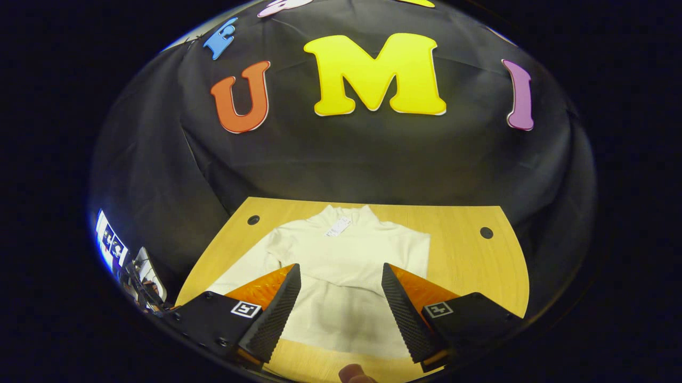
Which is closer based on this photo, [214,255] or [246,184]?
[214,255]

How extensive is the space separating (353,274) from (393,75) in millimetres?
602

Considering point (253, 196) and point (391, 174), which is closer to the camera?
point (391, 174)

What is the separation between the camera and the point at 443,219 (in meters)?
0.516

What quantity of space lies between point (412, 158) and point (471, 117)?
0.843 ft

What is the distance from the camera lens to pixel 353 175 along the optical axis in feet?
1.878

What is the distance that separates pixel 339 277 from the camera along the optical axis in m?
0.391

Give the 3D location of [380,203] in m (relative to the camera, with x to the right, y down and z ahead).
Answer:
(0.142, 0.030, 0.634)

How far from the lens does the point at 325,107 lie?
0.429m

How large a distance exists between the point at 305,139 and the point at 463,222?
2.060 feet

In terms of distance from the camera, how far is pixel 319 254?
46.3cm

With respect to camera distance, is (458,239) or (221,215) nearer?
(458,239)

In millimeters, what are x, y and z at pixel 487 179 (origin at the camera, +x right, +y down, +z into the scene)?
(532, -71, 456)

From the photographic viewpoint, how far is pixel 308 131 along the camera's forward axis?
1.621 ft

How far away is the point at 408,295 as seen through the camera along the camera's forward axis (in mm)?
89

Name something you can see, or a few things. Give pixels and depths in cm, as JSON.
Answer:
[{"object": "cream garment", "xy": [346, 266], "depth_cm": 42.0}, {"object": "wooden tabletop", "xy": [469, 255], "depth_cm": 37.5}, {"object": "small tag", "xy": [338, 227], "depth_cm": 54.2}]

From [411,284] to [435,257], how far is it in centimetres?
38.6

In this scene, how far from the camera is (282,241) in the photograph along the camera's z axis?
0.509 metres
